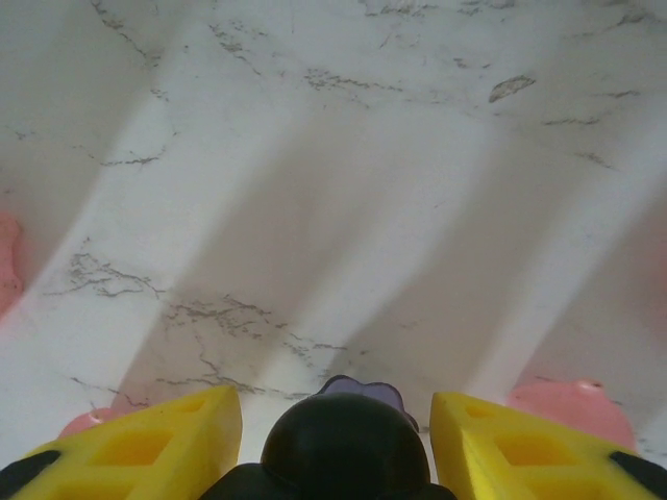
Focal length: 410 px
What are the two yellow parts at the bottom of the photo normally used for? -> They are gripper fingers, used for grasping and holding objects.
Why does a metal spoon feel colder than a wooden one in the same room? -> Metal conducts heat away from your hand faster than wood does.
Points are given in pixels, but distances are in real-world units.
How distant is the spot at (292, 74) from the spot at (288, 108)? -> 1.1 centimetres
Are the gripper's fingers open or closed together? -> The fingers are open, with a wide gap between them.
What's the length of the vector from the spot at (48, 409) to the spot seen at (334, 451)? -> 10.4 centimetres
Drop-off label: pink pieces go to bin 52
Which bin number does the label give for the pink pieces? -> Bin 52
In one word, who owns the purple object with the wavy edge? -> Unknown
